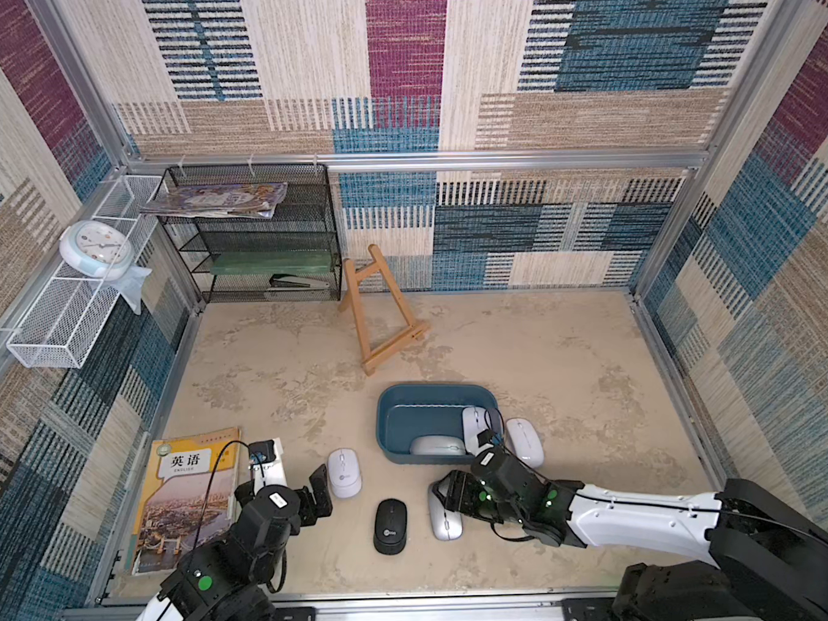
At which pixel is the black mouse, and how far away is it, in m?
(391, 514), 0.852 m
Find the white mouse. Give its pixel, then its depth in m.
(343, 462), 0.909 m
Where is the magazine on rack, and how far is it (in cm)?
(202, 199), 88.9 cm
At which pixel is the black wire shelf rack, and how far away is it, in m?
(293, 255), 1.123 m
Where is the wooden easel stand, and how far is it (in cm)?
(370, 361), 103.1 cm
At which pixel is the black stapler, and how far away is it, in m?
(281, 281), 1.116 m
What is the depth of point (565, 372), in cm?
107.8
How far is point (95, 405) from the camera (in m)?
0.860
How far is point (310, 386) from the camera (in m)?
1.052
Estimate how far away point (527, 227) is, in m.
1.120
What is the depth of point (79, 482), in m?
0.818
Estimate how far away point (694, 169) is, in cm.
97.6
